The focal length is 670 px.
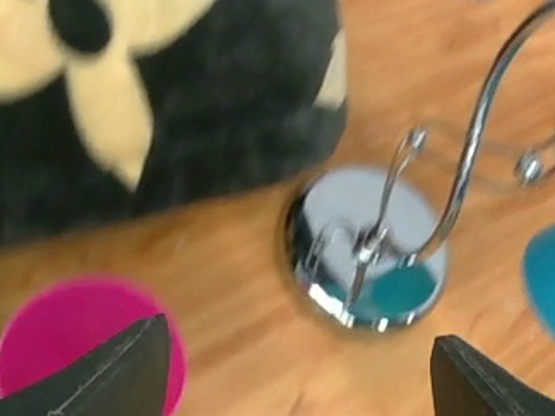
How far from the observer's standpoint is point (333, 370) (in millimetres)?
505

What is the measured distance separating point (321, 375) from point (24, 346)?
0.832 feet

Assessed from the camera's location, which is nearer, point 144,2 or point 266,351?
point 144,2

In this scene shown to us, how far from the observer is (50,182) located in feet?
1.166

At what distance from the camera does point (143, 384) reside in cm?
12.7

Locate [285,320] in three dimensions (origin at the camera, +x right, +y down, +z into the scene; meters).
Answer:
(0.006, 0.087, 0.511)

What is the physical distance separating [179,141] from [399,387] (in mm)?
268

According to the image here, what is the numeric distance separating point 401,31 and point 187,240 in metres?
0.317

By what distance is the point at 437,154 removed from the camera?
620 mm

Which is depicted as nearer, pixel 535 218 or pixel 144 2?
pixel 144 2

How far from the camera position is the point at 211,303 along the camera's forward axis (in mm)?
501

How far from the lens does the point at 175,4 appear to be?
0.349 meters

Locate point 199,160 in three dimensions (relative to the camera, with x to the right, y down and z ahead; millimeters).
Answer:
(-44, -27, 389)

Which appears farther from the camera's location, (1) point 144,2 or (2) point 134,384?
(1) point 144,2

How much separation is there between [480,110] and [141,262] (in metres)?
0.263

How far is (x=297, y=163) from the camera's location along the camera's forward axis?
1.347 feet

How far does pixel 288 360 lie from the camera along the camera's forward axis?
49.9 cm

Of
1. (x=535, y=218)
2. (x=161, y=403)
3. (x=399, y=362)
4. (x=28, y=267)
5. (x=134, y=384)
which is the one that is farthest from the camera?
(x=535, y=218)

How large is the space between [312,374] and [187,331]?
3.92 inches

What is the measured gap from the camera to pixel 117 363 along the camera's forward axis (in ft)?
0.370

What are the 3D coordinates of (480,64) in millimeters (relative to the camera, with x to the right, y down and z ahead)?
(207, -146, 685)

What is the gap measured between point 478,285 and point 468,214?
67mm

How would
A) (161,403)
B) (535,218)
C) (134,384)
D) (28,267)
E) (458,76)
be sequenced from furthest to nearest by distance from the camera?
(458,76) > (535,218) > (28,267) > (161,403) > (134,384)
